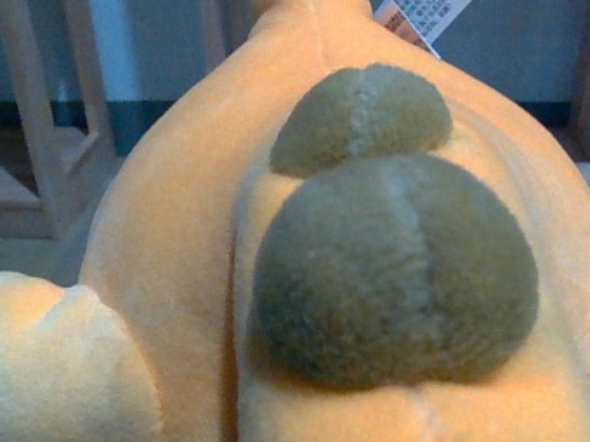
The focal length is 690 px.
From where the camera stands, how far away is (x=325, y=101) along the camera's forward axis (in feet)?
0.249

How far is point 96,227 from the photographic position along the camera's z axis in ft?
0.464

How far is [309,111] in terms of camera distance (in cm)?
7.7

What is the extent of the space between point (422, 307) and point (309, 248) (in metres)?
0.011

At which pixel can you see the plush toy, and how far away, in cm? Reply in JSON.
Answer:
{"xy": [375, 264], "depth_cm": 6.1}

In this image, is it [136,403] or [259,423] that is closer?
[259,423]

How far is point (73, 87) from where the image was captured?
4.314ft

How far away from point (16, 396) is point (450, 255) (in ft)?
0.308

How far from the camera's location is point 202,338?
116mm

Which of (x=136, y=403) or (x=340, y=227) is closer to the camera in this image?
(x=340, y=227)

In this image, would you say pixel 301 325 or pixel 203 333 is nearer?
pixel 301 325

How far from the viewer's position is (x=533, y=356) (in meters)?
0.067

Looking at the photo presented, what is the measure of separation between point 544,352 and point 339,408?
22 mm

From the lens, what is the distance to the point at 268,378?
6.9cm

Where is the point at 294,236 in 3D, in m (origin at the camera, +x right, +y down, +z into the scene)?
(0.000, 0.001, 0.064)

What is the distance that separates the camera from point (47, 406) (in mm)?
123

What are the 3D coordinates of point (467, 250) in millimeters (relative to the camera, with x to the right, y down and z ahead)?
(16, 3, 62)
